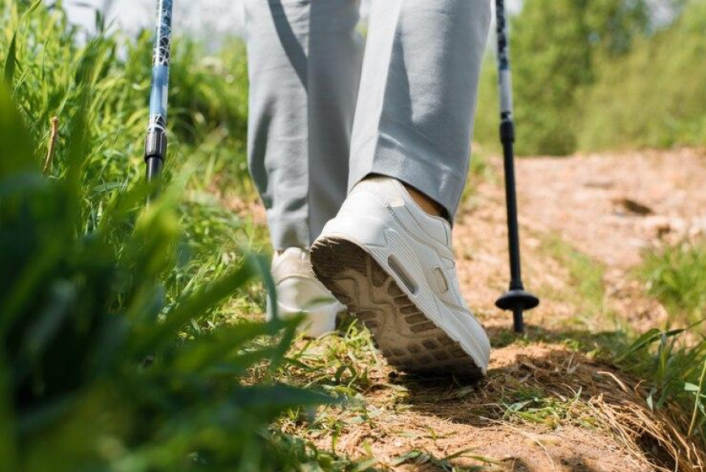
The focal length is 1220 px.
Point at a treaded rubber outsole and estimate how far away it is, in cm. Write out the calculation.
Location: (389, 312)
Endpoints: (316, 242), (479, 377)
Apparent span = √((479 - 316)² + (377 - 242)²) = 212 px
Physical span ≈ 20.9 cm
Distance = focal length × physical span / apparent span = 1220 × 20.9 / 212 = 120.3 cm
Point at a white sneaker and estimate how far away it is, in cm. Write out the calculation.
Location: (402, 281)
Endpoints: (348, 197), (463, 375)
Apparent span = √((463 - 348)² + (375 - 197)²) = 212 px
Physical span ≈ 21.0 cm
Distance = focal length × physical span / apparent span = 1220 × 21.0 / 212 = 120.8 cm
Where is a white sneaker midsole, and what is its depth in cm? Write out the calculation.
Location: (411, 278)
Endpoints: (341, 214), (488, 359)
Apparent span = √((488 - 341)² + (359 - 214)²) = 206 px
Physical span ≈ 20.2 cm
Distance = focal length × physical span / apparent span = 1220 × 20.2 / 206 = 119.6 cm
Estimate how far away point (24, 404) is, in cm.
82.8
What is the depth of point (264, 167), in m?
1.48
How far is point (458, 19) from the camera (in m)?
1.24
